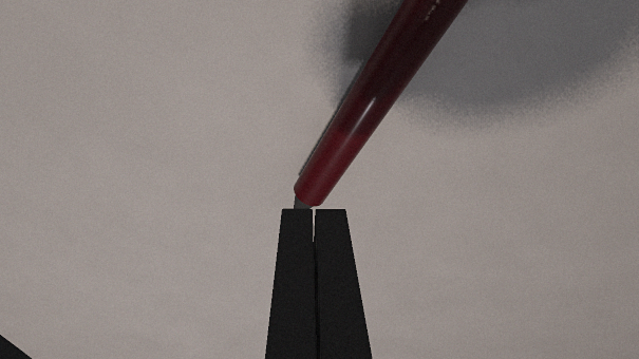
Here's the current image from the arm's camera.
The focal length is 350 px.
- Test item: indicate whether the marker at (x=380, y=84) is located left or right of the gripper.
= right
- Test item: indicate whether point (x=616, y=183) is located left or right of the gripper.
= right
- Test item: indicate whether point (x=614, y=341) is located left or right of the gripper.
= right
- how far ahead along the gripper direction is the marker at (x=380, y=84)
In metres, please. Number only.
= 0.055
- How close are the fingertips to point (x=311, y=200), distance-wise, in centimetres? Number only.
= 7.4
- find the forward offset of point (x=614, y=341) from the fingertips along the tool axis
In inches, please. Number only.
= 3.0
